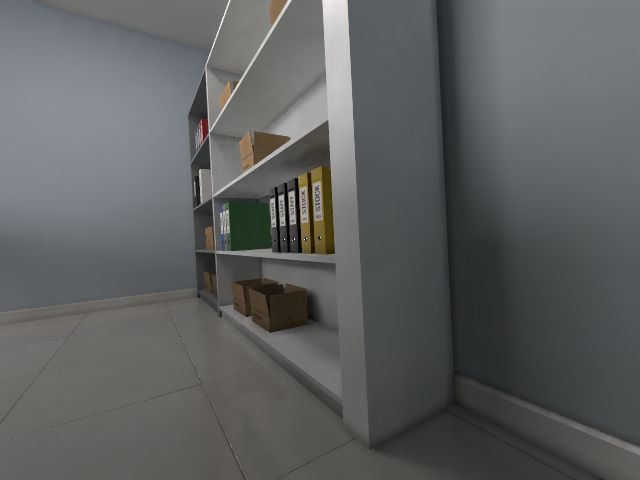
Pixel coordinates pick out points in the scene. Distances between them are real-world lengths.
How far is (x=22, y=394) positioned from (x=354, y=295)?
1396 millimetres

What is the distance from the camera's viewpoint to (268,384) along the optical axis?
113.0cm

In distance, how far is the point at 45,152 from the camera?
2.449m

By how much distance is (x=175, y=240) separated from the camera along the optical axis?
295.1 centimetres

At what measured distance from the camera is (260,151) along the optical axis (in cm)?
161.0

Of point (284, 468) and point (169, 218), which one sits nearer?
point (284, 468)

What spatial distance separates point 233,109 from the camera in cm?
181.0

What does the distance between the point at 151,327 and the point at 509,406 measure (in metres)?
2.076

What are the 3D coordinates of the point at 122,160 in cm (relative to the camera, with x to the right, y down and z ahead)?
(-184.9, -74.4, 273.0)

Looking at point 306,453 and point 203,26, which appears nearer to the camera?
point 306,453

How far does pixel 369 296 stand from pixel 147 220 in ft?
9.047

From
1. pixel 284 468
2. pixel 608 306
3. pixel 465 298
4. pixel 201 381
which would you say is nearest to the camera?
pixel 608 306

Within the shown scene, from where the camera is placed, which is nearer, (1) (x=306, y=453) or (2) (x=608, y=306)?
(2) (x=608, y=306)

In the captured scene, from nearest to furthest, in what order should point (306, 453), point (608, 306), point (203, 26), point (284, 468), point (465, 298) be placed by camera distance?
point (608, 306), point (284, 468), point (306, 453), point (465, 298), point (203, 26)

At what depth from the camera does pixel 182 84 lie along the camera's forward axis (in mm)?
3015

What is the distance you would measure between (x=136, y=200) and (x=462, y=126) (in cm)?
289.1

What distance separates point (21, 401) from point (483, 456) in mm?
1572

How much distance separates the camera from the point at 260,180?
1657 millimetres

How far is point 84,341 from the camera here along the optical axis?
1775 millimetres

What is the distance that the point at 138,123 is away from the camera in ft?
9.198

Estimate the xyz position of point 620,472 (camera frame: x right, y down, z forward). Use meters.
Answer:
(0.633, 0.490, 0.614)

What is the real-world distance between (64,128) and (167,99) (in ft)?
2.990

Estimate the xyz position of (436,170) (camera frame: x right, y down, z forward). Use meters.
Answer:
(0.368, -0.220, 0.922)
